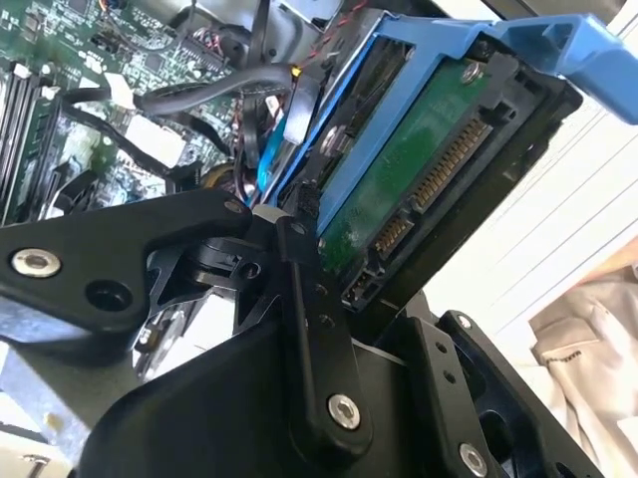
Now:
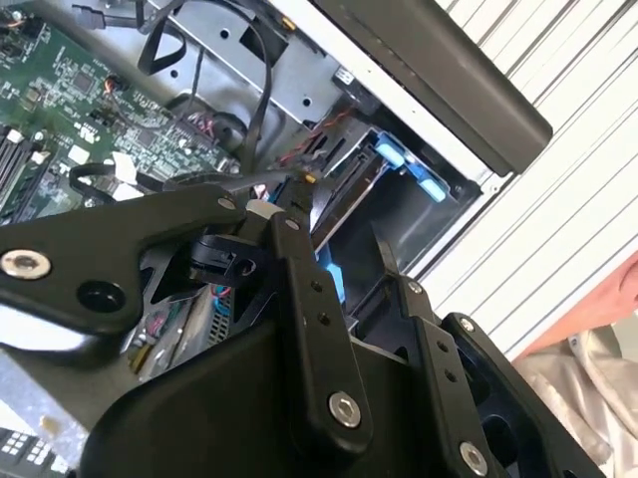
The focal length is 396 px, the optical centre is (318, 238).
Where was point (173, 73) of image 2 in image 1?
out of view
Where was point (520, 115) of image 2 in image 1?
out of view
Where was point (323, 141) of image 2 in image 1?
[340, 45]
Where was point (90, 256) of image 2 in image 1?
on the gripper
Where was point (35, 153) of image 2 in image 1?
[44, 88]
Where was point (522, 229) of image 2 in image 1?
[584, 140]
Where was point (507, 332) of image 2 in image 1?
[561, 257]
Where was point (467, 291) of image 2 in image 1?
[515, 214]
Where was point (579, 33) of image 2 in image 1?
out of view
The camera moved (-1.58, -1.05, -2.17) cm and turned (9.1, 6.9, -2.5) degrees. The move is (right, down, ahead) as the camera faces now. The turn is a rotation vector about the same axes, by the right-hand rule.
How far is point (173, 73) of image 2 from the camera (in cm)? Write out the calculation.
Same point in image 1: out of view, so can't triangulate
Depth ≈ 31.7 cm
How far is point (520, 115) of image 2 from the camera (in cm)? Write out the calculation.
Same point in image 1: out of view, so can't triangulate
Depth ≈ 19.2 cm
